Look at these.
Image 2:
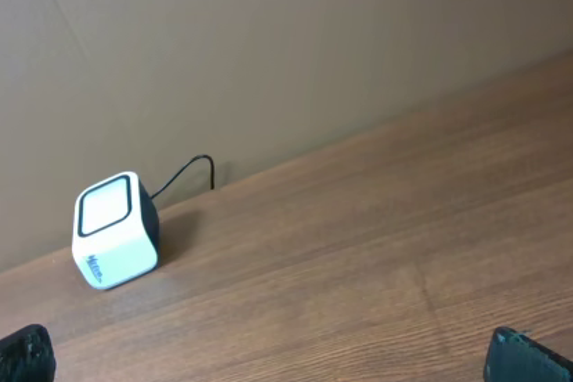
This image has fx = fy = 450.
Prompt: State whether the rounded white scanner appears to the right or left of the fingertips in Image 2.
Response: Left.

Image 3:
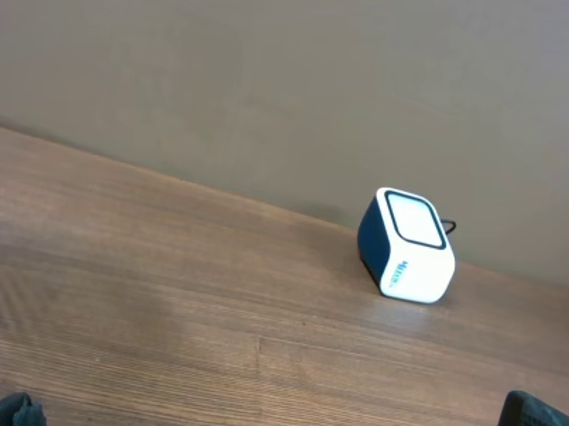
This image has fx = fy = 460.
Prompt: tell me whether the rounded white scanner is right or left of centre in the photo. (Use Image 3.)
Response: Right.

